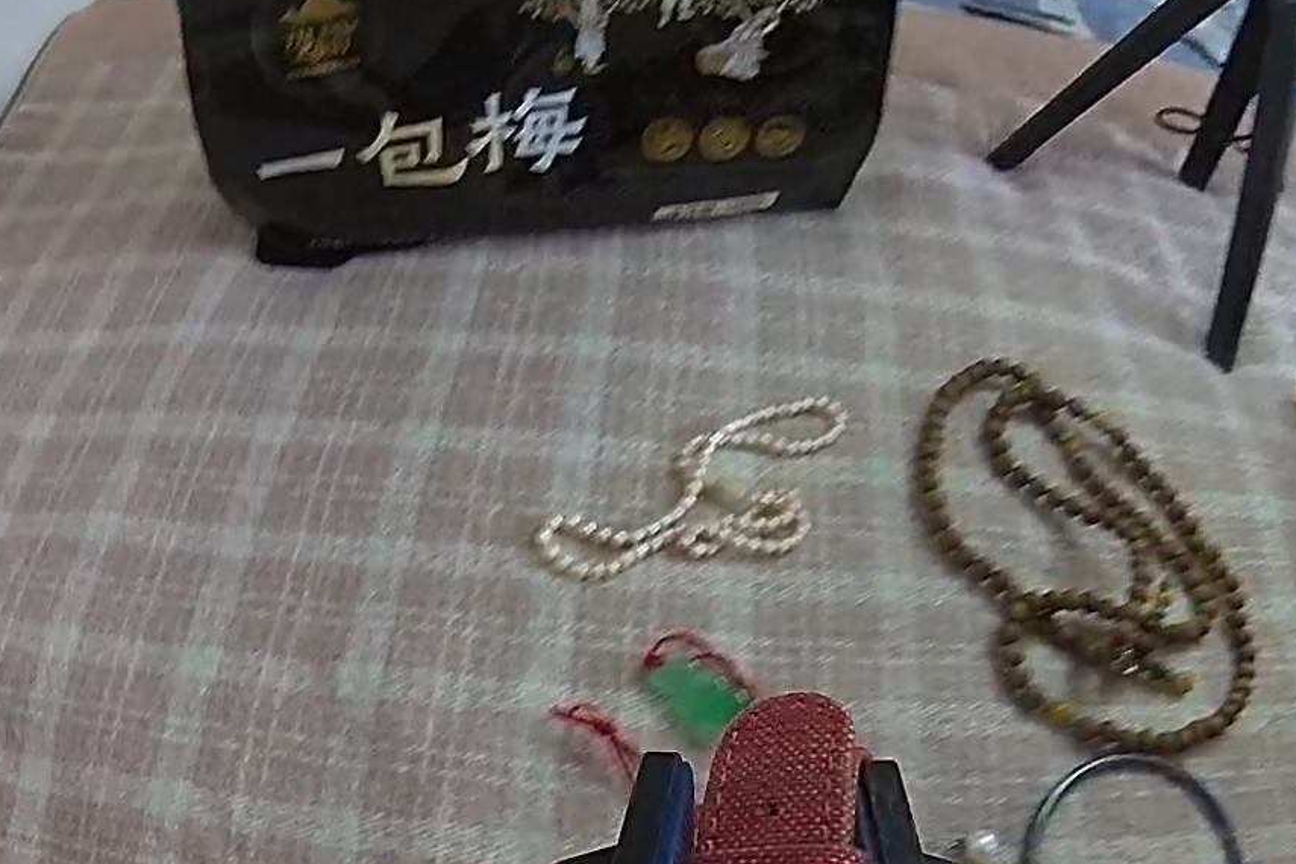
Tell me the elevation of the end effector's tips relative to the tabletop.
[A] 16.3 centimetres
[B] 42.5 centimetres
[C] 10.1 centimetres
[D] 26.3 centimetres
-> [C]
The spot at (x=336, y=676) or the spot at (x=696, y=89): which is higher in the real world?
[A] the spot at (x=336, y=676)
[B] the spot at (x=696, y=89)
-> [B]
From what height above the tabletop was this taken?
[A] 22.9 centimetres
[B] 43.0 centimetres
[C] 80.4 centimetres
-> [A]
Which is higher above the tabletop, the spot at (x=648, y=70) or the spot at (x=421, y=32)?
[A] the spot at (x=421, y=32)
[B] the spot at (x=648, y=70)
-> [A]
